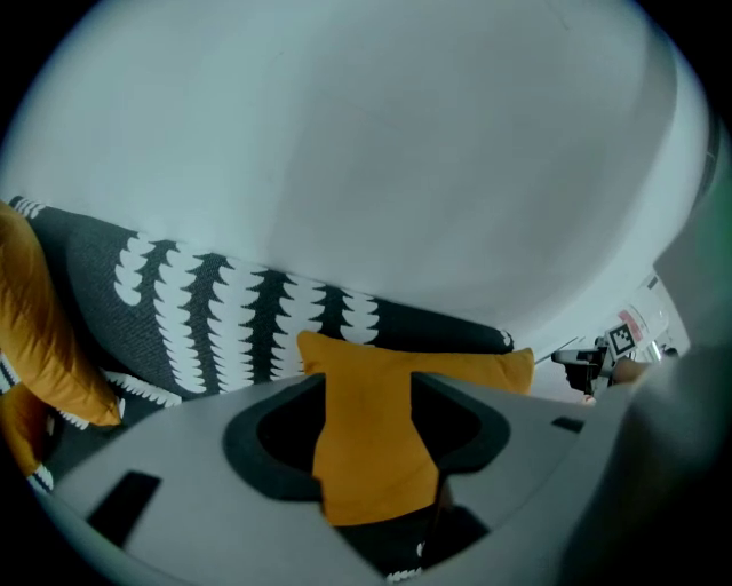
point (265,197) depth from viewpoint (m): 0.119
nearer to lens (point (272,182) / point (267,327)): point (272,182)
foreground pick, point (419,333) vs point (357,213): point (357,213)
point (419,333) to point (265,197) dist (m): 0.235
